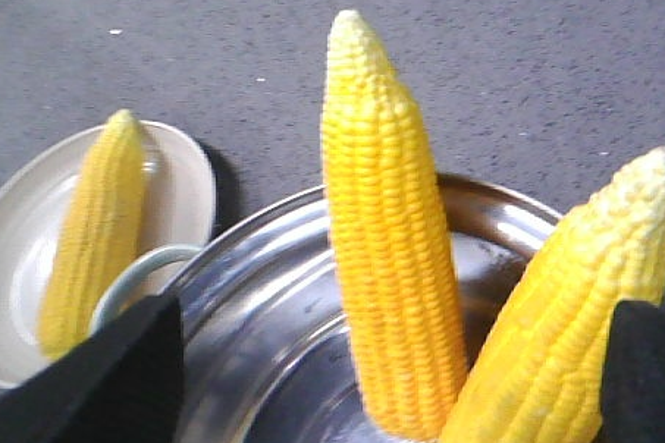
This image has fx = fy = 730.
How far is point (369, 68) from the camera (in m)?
0.250
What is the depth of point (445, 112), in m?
0.493
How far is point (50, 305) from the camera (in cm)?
44.3
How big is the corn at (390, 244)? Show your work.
Physical size ≈ 17.1 cm
Edge pixels: (352, 12), (424, 441)
Size in pixels = √((424 − 352)² + (441 − 12)²) = 435 px
